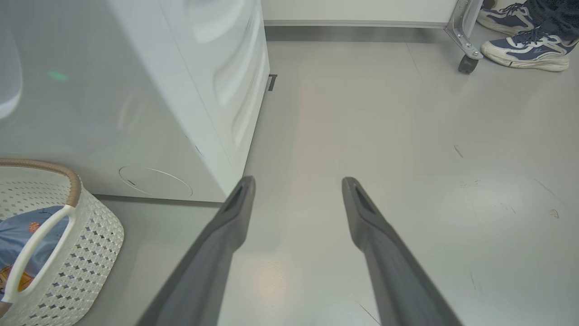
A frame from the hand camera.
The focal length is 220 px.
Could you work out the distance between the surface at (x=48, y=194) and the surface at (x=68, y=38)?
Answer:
37.6 cm
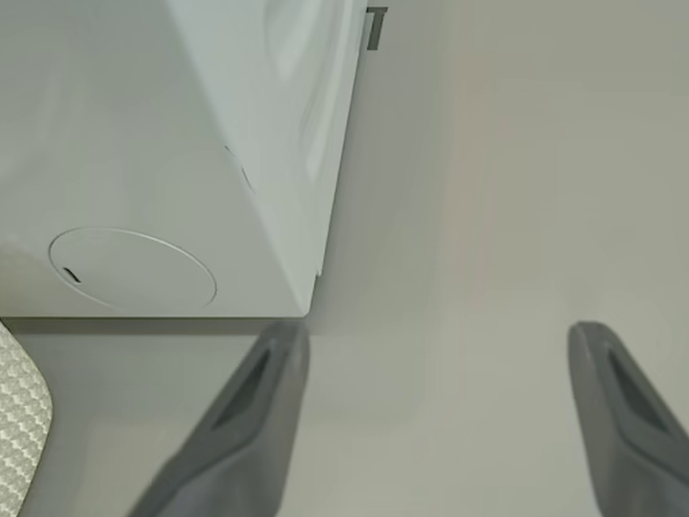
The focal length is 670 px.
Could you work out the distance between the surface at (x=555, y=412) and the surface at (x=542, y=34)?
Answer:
44.3 cm
